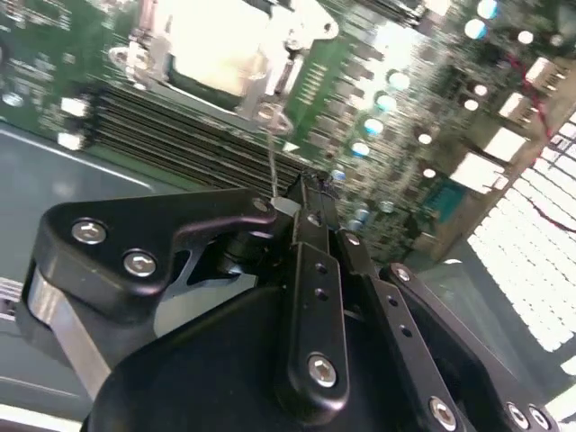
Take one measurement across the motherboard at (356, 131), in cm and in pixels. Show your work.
Physical size ≈ 28.4 cm
Edge pixels: (27, 131), (550, 131)
Size in the image = 550 - 27 = 523 px
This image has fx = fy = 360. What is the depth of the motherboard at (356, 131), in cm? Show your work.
Distance from the camera = focal length × physical size / size in the image = 360 × 28.4 / 523 = 19.5 cm
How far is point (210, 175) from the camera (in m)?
0.22
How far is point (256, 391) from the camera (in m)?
0.06
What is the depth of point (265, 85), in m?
0.19
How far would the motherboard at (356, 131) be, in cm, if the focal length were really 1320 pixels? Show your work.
Distance from the camera = focal length × physical size / size in the image = 1320 × 28.4 / 523 = 71.7 cm
